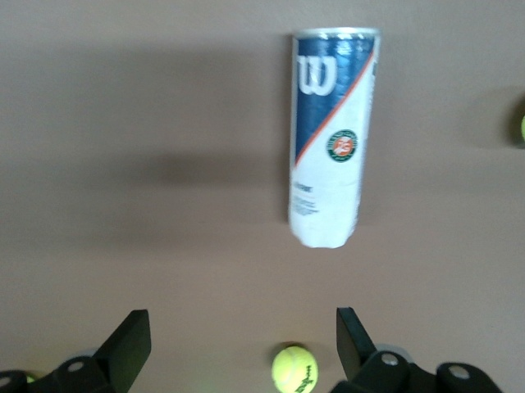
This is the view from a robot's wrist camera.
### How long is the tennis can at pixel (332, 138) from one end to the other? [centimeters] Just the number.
21

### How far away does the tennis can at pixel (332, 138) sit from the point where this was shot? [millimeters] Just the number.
280

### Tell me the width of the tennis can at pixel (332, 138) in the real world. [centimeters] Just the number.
7

